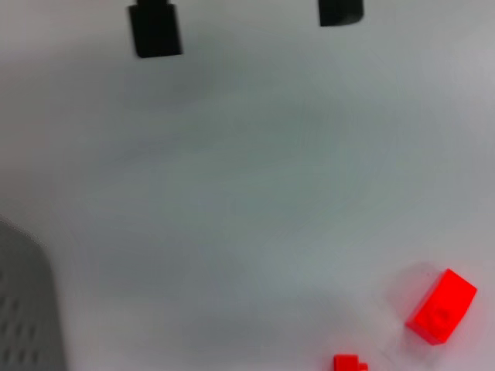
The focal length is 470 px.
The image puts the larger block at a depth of 20.5cm.
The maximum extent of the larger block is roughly 3.2cm.
